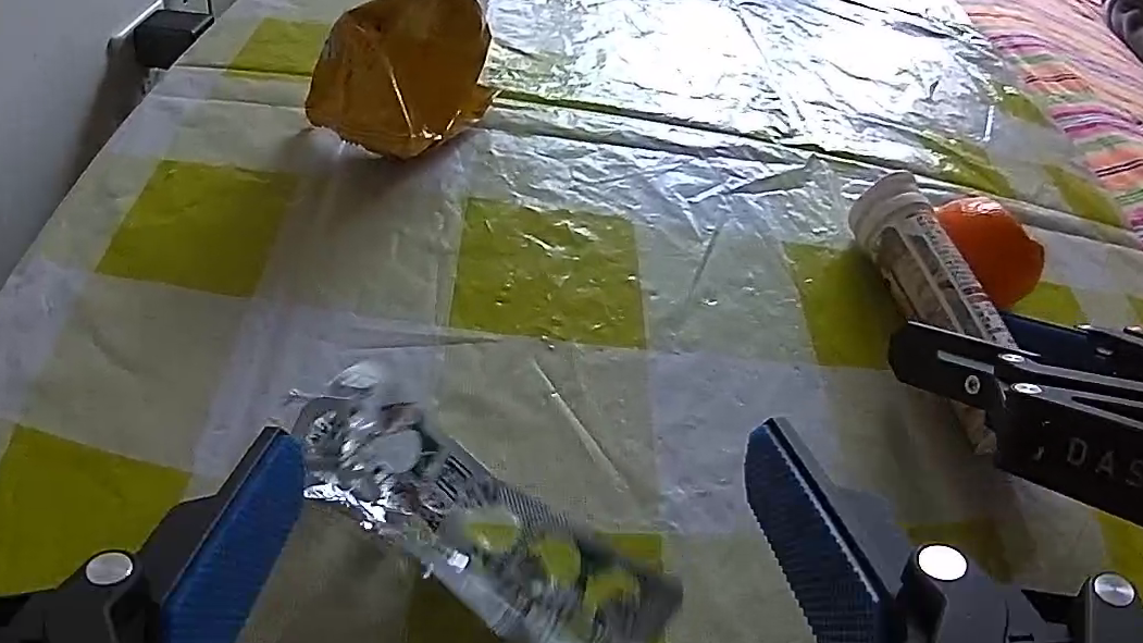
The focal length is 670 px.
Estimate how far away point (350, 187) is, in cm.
21.9
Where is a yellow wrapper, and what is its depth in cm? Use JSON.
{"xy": [395, 74], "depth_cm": 20.9}
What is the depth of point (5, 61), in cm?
34.3
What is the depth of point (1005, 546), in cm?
14.9
